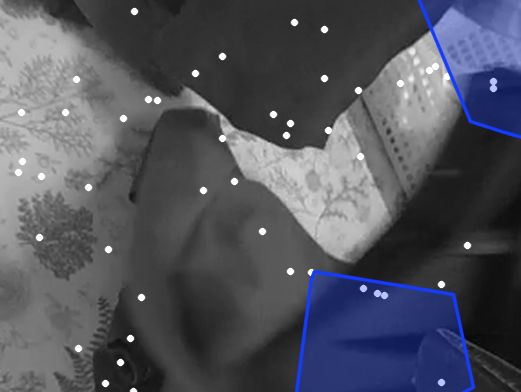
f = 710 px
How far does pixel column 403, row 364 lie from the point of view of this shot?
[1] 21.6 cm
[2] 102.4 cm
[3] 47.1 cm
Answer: [1]
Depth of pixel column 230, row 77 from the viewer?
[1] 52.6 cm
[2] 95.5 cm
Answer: [1]
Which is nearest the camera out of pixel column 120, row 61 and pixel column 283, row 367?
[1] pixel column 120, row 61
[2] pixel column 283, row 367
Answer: [2]
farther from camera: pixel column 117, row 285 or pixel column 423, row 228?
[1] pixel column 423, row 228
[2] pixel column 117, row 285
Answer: [2]
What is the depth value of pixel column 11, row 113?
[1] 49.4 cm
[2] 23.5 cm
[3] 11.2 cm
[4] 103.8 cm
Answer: [1]
